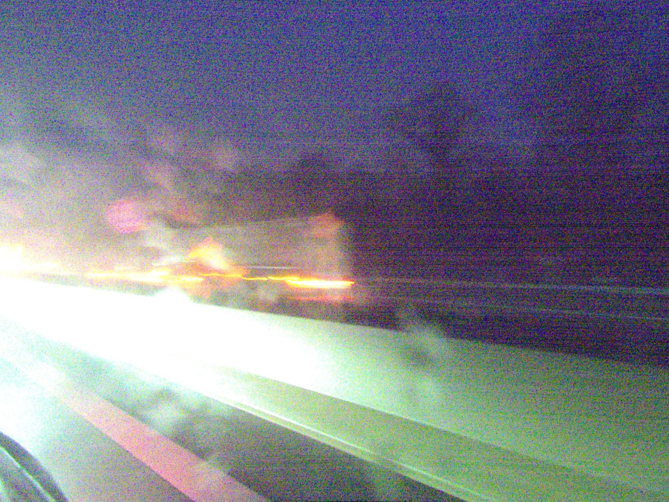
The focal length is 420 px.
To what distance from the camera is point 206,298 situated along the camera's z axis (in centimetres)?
777

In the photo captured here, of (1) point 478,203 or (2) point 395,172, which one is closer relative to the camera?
(2) point 395,172

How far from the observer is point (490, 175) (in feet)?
165

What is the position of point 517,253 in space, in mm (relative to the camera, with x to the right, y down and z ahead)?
(15929, 194, 35470)

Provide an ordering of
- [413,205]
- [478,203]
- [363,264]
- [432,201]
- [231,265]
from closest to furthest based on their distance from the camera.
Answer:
[363,264]
[231,265]
[413,205]
[432,201]
[478,203]

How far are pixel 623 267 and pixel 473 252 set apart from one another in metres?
12.5

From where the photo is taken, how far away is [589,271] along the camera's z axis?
30114mm

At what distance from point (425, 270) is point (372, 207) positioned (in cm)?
873

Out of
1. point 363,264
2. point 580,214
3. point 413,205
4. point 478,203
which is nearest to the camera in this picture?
point 363,264

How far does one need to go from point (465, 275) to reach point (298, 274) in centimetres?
1870

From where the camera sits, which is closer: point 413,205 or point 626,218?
point 626,218

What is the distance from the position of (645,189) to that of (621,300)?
10.5 meters

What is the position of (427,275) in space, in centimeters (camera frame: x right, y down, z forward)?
(860, 216, 3815)

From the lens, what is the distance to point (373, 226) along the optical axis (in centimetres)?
2226

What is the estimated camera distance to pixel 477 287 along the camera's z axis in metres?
30.0

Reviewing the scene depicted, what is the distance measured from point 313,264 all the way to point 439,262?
21080 millimetres

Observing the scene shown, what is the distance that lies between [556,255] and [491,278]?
6781 millimetres

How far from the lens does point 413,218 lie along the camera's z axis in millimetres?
40697

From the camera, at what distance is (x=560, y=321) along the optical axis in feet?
12.6

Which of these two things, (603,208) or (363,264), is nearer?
(363,264)

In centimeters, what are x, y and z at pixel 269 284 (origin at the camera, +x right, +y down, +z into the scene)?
(-373, 187, 2427)

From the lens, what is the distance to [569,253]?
32756 mm

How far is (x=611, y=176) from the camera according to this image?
28.2 meters
